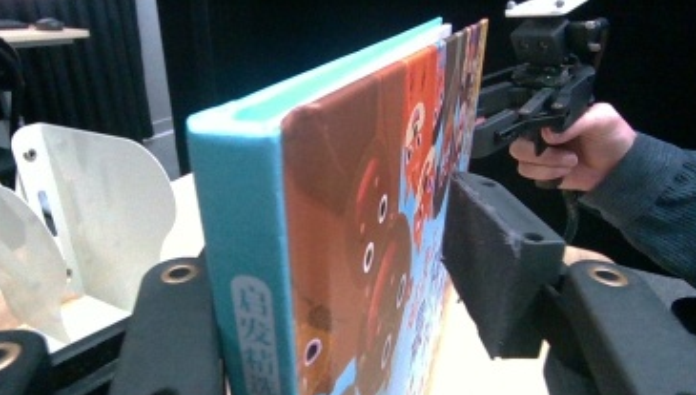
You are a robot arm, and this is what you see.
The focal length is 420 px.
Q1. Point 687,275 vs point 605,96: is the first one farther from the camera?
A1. nope

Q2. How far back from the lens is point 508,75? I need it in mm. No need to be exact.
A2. 388 millimetres from the camera.

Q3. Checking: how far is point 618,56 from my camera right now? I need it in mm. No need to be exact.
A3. Around 923 millimetres.

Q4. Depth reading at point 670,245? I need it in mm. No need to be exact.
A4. It's roughly 370 millimetres from the lens.

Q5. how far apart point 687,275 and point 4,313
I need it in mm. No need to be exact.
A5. Around 591 millimetres, point to point.

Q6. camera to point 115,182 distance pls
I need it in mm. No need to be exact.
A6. 308 millimetres.

